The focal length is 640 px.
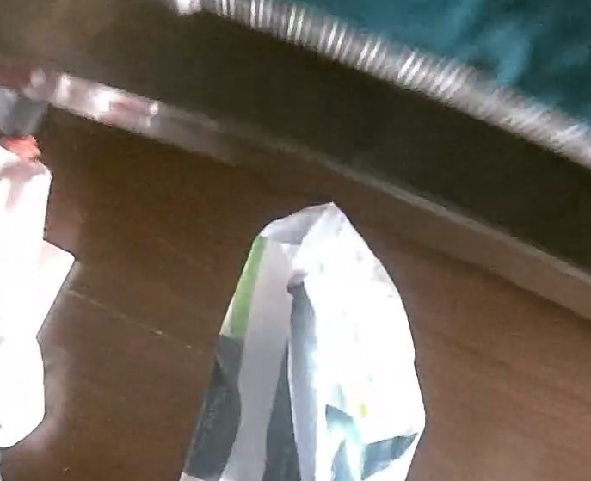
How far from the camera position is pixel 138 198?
1.053 ft

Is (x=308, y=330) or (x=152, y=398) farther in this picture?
(x=152, y=398)

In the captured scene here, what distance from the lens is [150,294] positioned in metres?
0.31

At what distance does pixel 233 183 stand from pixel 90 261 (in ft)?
0.27

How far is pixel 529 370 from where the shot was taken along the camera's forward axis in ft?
0.95

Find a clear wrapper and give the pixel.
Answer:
(324, 363)

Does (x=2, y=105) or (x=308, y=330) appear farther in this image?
(x=2, y=105)

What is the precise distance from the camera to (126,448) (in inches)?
11.17

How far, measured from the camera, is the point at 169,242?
12.34 inches

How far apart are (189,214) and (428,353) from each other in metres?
0.13

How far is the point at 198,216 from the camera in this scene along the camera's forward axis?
12.44 inches

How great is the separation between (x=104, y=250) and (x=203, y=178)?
0.06 meters

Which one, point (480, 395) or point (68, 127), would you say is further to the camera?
point (68, 127)

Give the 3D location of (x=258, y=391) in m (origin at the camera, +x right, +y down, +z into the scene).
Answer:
(-0.008, 0.031, 0.130)

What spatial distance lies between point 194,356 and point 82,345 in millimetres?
58

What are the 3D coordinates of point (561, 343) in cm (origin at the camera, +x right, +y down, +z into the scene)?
(12.9, 4.7, 29.0)

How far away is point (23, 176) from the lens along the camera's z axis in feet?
0.99

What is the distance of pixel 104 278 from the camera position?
310 millimetres
